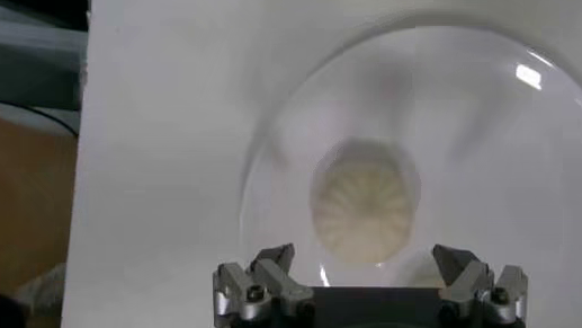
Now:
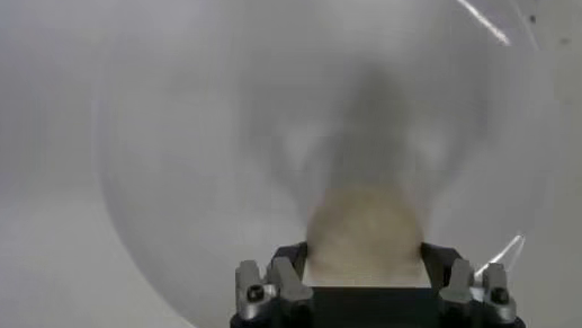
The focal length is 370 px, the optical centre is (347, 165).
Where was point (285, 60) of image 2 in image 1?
[397, 162]
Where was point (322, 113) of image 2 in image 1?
[425, 209]
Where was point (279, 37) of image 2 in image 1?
[394, 143]
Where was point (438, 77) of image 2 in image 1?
[527, 182]
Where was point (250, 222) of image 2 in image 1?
hidden
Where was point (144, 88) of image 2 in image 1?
[281, 184]
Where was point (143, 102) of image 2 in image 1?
[279, 195]
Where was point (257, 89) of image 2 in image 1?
[372, 187]
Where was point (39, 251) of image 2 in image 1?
[181, 313]
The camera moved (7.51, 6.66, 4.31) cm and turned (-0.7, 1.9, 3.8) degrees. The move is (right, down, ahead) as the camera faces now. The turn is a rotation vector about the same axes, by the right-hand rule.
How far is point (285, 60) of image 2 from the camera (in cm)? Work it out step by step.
Match in image 1: (397, 162)
Lens distortion: small
Without the rotation = (397, 162) rotated by (0.7, -1.9, -3.8) degrees = (384, 155)
Parallax in x = 384 - 285 = 99 px
Pixels from centre = 384 - 347 = 37 px
Depth = (focal length * move right - pixels from centre * move ahead) / parallax = (370 * 7.51 - 37 * 4.31) / 99 = (2778.7 - 159.47) / 99 = 2619.23 / 99 = 26.5 cm
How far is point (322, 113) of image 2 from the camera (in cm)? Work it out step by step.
Match in image 1: (425, 209)
Lens distortion: small
Without the rotation = (425, 209) rotated by (0.7, -1.9, -3.8) degrees = (415, 199)
Parallax in x = 415 - 322 = 93 px
Pixels from centre = 415 - 347 = 68 px
Depth = (focal length * move right - pixels from centre * move ahead) / parallax = (370 * 7.51 - 68 * 4.31) / 93 = (2778.7 - 293.08) / 93 = 2485.62 / 93 = 26.7 cm
